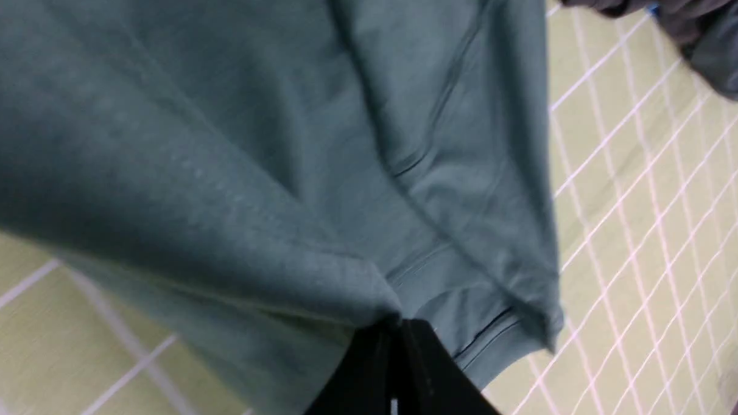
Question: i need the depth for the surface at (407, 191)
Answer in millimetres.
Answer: 282 millimetres

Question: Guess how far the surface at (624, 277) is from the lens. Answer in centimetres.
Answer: 47.9 centimetres

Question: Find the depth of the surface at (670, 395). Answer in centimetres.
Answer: 53.9 centimetres

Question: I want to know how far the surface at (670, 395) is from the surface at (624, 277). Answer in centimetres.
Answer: 15.6 centimetres

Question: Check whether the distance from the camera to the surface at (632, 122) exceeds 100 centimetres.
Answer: no

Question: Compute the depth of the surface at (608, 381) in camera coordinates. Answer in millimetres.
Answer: 462 millimetres

